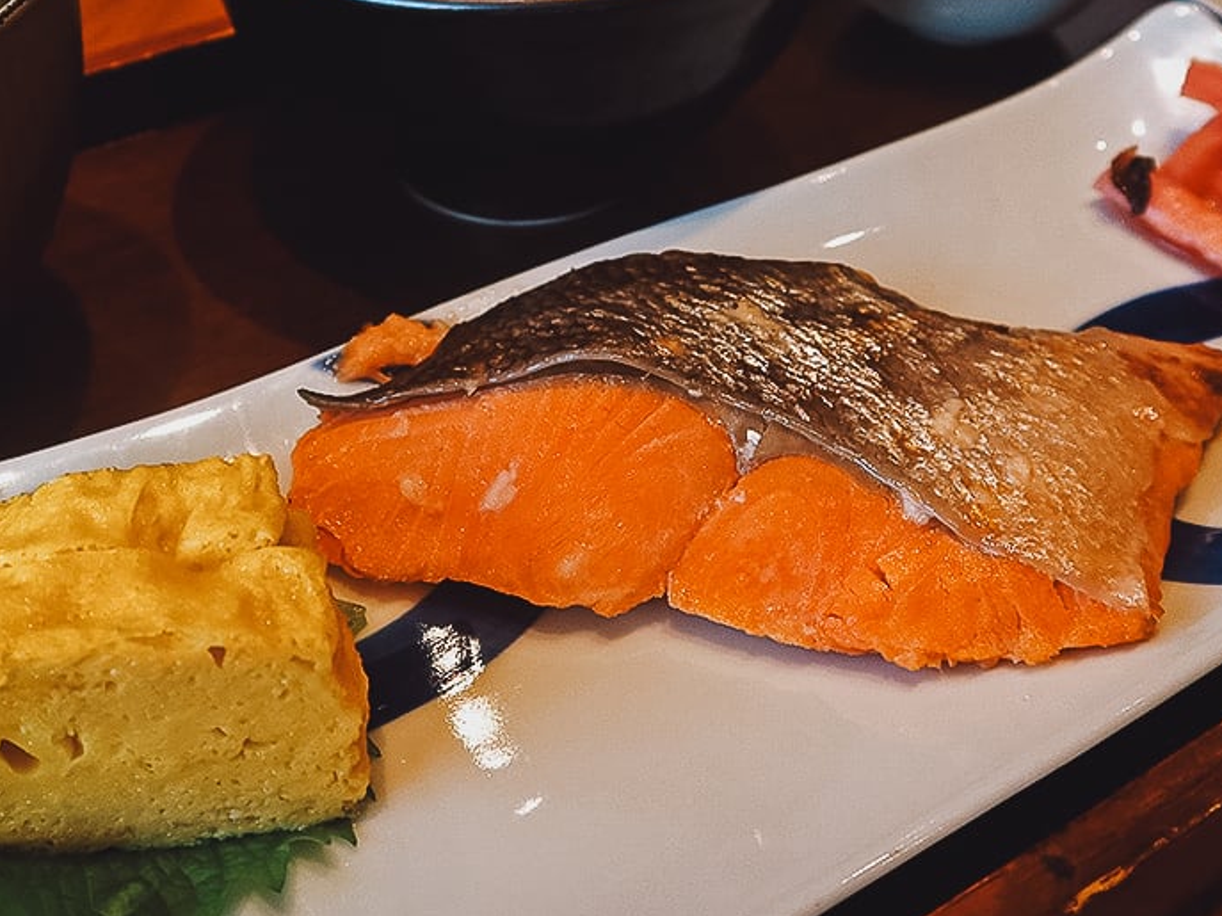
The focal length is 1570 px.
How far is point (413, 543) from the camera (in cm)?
20.4
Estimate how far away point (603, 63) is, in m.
0.230
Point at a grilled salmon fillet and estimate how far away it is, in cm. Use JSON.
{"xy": [778, 463], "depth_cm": 20.6}
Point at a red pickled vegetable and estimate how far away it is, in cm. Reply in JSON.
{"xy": [1197, 230], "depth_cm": 25.5}
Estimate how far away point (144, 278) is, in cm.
25.9
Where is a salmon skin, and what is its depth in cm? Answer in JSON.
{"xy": [874, 399], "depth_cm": 20.6}
